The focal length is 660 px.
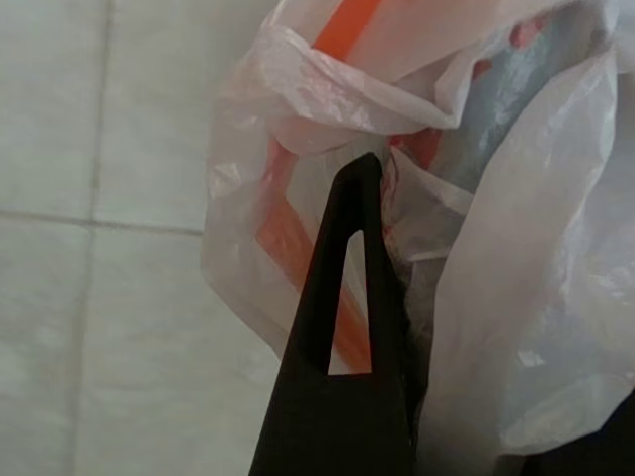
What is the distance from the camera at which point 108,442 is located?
16.30 inches

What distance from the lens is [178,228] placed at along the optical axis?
371 mm

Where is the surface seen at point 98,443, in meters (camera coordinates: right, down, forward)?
(-0.131, 0.123, 0.413)

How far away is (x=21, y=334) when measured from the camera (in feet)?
1.243

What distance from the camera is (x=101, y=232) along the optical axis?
36.5 cm

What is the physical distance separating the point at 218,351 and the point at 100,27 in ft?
0.640

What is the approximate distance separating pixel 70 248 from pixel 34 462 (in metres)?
0.140

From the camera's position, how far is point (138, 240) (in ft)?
1.212

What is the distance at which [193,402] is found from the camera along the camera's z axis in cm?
41.6

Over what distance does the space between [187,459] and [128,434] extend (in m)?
0.042

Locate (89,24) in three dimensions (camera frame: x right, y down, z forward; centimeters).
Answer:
(-11.2, -10.6, 32.8)

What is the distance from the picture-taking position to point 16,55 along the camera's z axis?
1.075ft

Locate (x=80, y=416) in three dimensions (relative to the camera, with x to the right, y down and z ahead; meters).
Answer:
(-0.139, 0.105, 0.404)

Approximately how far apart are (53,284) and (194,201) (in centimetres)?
8.9

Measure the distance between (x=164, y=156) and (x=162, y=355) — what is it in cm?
12.1

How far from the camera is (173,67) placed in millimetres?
341

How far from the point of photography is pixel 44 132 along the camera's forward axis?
0.342 m
